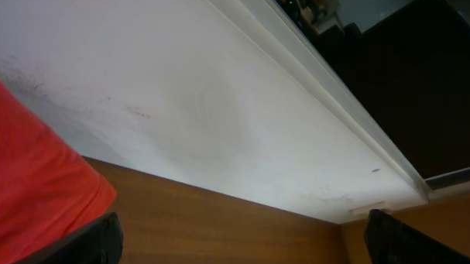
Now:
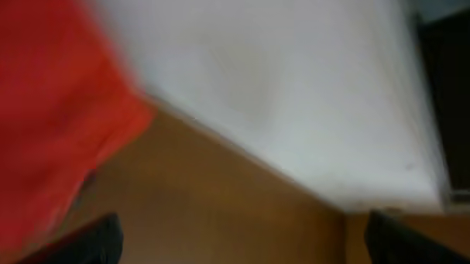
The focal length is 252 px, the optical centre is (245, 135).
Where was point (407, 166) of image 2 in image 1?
[373, 170]
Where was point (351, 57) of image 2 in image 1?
[281, 94]
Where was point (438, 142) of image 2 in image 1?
[392, 141]
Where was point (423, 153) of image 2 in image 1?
[382, 155]
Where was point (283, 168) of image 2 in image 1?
[263, 199]
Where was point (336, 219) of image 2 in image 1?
[331, 233]
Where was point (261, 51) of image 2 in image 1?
[201, 106]
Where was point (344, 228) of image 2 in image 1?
[342, 240]
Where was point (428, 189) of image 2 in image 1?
[402, 184]
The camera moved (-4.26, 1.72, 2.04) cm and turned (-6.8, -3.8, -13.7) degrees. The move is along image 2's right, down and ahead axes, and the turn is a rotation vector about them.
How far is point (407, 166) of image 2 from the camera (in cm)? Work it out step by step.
Match in image 1: (373, 170)
Lens distortion: small
Without the rotation = (373, 170) rotated by (6.8, 3.8, 13.7) degrees = (383, 173)
Disparity in x = 383 - 407 = -24 px
Pixels from centre = 383 - 245 = 138 px
Depth = (focal length * move right - pixels from centre * move ahead) / disparity = (252 * (-4.26) - 138 * 2.04) / (-24) = (-1073.52 - 281.52) / (-24) = -1355.04 / (-24) = 56.5 cm
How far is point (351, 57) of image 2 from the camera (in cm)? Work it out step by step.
Match in image 1: (281, 94)
Lens distortion: small
Without the rotation = (281, 94) rotated by (6.8, 3.8, 13.7) degrees = (312, 74)
Disparity in x = 312 - 351 = -39 px
Pixels from centre = 312 - 245 = 67 px
Depth = (focal length * move right - pixels from centre * move ahead) / disparity = (252 * (-4.26) - 67 * 2.04) / (-39) = (-1073.52 - 136.68) / (-39) = -1210.2 / (-39) = 31.0 cm
